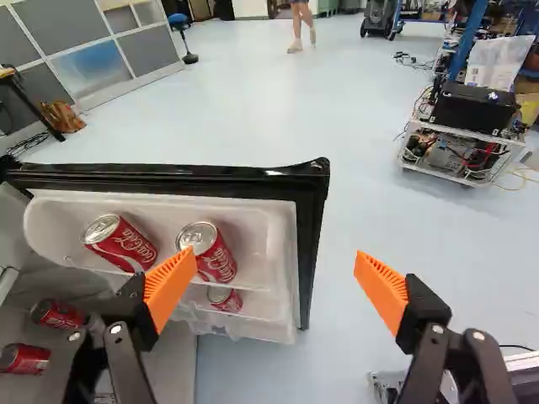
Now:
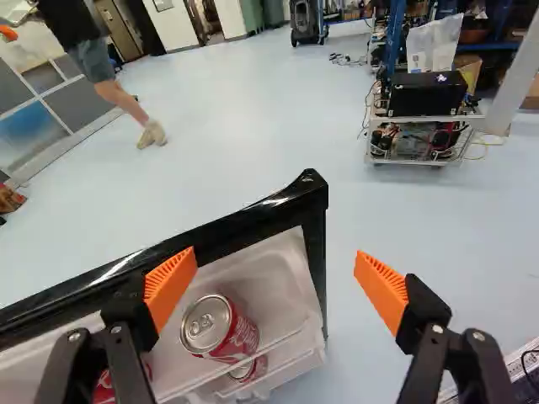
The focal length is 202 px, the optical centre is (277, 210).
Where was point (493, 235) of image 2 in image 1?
[496, 262]
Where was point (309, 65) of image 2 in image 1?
[371, 58]
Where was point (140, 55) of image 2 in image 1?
[209, 17]
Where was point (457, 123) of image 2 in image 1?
[498, 146]
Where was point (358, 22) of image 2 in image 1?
[435, 24]
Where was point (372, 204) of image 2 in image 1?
[388, 204]
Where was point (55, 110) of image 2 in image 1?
[124, 52]
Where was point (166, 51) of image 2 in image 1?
[235, 18]
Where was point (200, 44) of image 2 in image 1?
[269, 16]
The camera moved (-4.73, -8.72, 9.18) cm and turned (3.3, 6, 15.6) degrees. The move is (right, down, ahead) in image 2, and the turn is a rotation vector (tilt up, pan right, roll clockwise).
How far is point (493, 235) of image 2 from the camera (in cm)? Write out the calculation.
In image 1: (496, 262)
Lens distortion: too large to triangulate
Depth ≈ 90.2 cm
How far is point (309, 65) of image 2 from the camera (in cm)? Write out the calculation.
In image 1: (371, 58)
Lens distortion: small
With the camera's turn undone = (371, 58) rotated by (-3.3, -6, -15.6) degrees = (304, 64)
Shift in x = 304 - 309 = -5 px, too small to triangulate
Depth ≈ 309.2 cm
